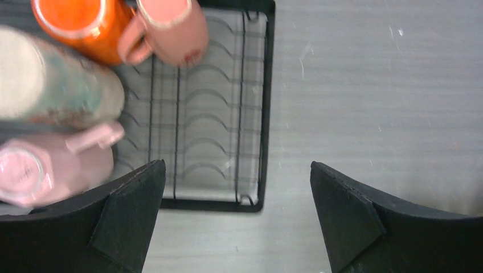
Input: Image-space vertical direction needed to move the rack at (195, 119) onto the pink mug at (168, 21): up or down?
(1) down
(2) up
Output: (2) up
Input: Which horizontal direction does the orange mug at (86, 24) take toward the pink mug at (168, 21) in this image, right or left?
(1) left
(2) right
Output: (2) right
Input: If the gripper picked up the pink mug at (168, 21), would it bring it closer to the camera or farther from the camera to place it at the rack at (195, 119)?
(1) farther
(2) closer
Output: (1) farther
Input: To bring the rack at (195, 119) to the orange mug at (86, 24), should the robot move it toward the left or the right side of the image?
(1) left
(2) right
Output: (1) left
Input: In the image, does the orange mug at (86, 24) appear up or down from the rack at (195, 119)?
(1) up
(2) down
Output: (1) up
